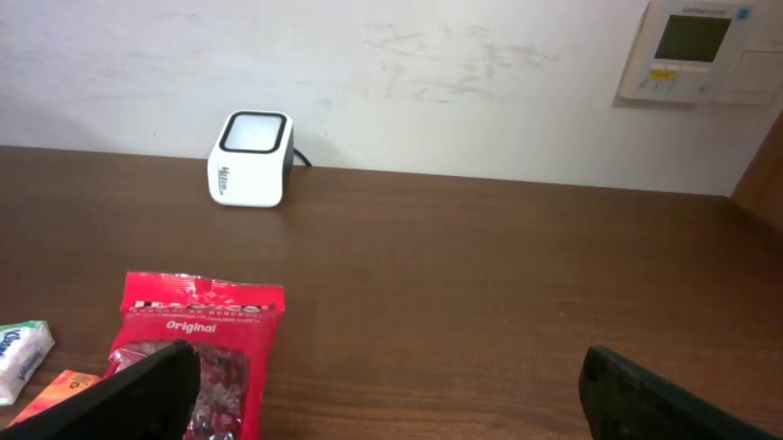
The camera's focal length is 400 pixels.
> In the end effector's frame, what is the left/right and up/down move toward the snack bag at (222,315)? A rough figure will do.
Left: 11 centimetres and down: 10 centimetres.
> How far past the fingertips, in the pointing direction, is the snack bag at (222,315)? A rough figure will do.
15 centimetres.
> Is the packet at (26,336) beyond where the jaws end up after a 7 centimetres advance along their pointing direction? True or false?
True.
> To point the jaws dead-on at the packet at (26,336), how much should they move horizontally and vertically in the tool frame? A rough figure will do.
Left: 25 centimetres and down: 11 centimetres.
